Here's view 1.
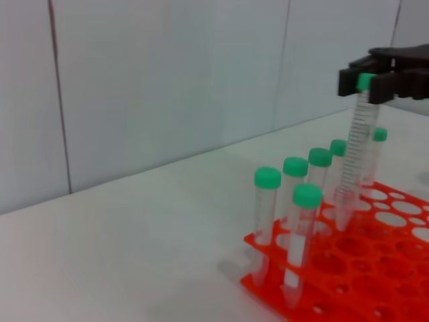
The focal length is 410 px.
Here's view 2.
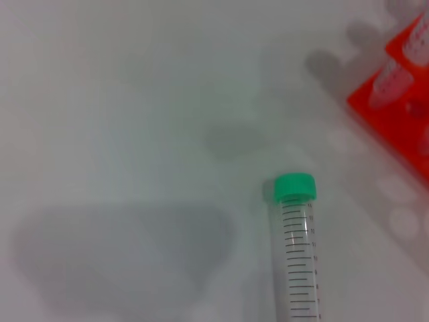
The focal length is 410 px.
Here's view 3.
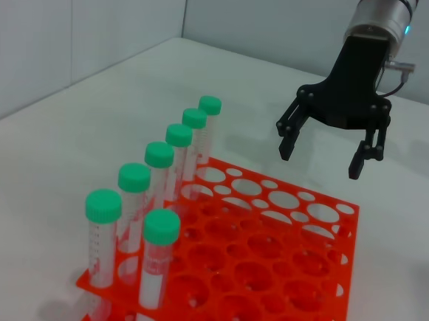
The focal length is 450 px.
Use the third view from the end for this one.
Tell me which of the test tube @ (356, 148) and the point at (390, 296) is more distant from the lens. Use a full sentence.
Depth comparison of the test tube @ (356, 148) and the point at (390, 296): the farther is the test tube @ (356, 148).
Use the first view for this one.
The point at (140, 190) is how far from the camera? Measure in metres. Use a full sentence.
Looking through the camera, the point at (140, 190) is about 0.535 m away.
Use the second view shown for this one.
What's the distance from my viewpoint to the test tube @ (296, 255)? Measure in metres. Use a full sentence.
The test tube @ (296, 255) has a depth from the camera of 0.197 m.
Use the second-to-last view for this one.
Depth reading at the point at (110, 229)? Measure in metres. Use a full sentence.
The point at (110, 229) appears at a camera distance of 0.204 m.
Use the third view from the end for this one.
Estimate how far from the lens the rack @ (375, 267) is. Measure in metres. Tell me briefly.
The rack @ (375, 267) lies at roughly 0.340 m from the camera.
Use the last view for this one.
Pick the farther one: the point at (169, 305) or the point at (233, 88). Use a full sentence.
Between the point at (233, 88) and the point at (169, 305), the one that lies farther from the camera is the point at (233, 88).
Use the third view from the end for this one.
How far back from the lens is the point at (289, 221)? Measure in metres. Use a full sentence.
Along the camera's viewing axis, the point at (289, 221) is 0.374 m out.
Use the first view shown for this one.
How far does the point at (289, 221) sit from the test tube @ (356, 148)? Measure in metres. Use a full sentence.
A straight line from the test tube @ (356, 148) to the point at (289, 221) would be 0.088 m long.
